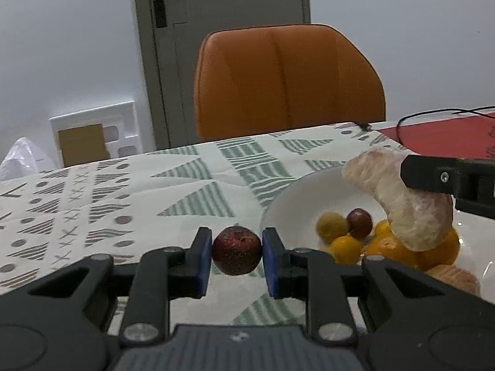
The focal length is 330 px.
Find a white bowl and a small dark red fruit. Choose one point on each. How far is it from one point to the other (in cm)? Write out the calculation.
White bowl: pixel (287, 204), depth ≈ 27.5 cm
Small dark red fruit: pixel (237, 250), depth ≈ 12.7 cm
Offset in the image plane ≈ 4.1 cm
Depth offset = 27.5 − 12.7 = 14.8 cm
Straight-line distance = √(offset in the image plane² + depth offset²) = √(4.1² + 14.8²) = 15.4 cm
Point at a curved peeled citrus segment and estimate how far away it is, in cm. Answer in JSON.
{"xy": [404, 206], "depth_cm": 16.1}
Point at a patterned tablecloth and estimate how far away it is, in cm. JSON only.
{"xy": [73, 206], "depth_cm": 35.5}
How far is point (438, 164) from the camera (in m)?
0.130
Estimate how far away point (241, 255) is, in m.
0.127
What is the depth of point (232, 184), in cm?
37.3
